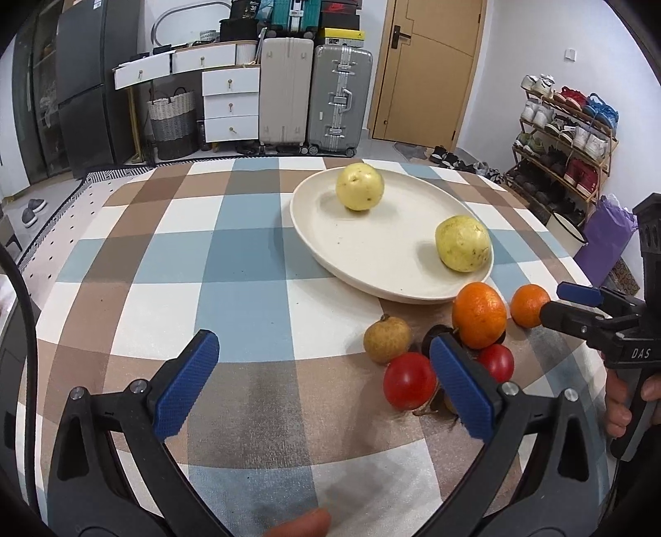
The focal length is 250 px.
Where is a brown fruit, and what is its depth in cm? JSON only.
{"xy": [386, 340], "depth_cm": 14.6}
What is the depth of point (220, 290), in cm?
19.1
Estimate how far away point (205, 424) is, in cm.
11.5
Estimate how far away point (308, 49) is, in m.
1.35
